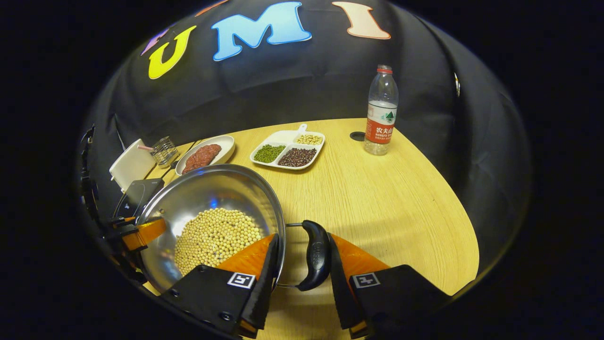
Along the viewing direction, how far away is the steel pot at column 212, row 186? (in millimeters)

I'd estimate 225 millimeters.

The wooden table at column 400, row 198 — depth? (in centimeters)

Looks like 21.1 centimeters.

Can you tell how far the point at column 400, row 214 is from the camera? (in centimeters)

Depth: 18.9 centimeters.

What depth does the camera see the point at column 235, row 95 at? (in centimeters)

44.3 centimeters from the camera.

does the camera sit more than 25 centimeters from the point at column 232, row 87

yes

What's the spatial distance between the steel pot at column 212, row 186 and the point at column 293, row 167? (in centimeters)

About 15.7 centimeters.

